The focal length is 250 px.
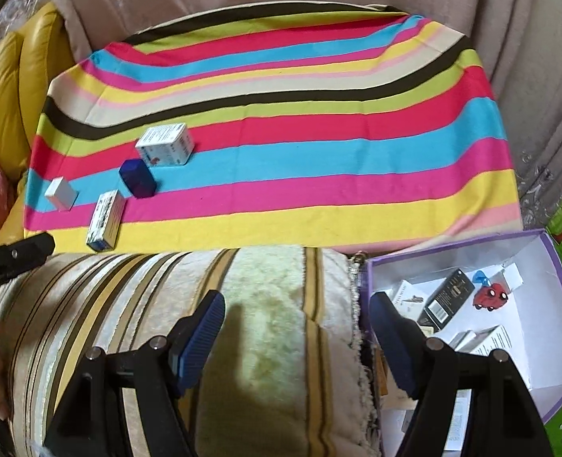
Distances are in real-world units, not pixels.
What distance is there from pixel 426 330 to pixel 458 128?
0.25m

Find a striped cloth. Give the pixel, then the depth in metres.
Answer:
(277, 138), 0.306 metres

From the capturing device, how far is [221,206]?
254 millimetres

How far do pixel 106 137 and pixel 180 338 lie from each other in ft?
1.57

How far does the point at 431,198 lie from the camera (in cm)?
23.3

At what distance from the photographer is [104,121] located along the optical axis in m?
0.40

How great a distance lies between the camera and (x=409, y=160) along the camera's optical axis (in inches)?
10.42

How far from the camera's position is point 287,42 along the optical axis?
0.48 m

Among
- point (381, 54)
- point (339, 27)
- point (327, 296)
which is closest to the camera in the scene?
point (327, 296)

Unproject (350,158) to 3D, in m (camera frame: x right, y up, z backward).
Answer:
(0.082, 0.084, -0.276)

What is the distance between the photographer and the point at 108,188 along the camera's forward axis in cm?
29.2

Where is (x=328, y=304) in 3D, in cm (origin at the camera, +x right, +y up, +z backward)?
(3.1, -5.0, -15.4)

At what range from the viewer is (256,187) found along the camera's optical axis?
0.864 feet

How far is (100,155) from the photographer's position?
13.52 inches

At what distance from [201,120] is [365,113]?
0.25 meters

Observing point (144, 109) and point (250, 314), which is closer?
point (250, 314)

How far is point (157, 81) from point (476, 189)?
2.216 ft

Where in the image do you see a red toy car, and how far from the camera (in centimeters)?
[491,296], 23.2 centimeters

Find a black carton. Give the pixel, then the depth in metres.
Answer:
[448,294], 0.241 metres

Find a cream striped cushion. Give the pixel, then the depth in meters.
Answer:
[253,339], 0.118 meters

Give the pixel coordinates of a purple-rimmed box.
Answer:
(556, 266)

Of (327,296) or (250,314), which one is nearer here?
(250,314)
